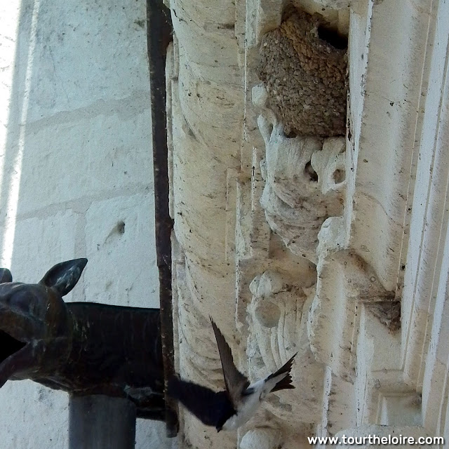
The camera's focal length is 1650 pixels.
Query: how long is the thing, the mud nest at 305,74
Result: about 15cm
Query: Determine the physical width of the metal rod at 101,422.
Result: about 11cm
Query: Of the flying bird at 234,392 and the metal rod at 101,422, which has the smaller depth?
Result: the flying bird
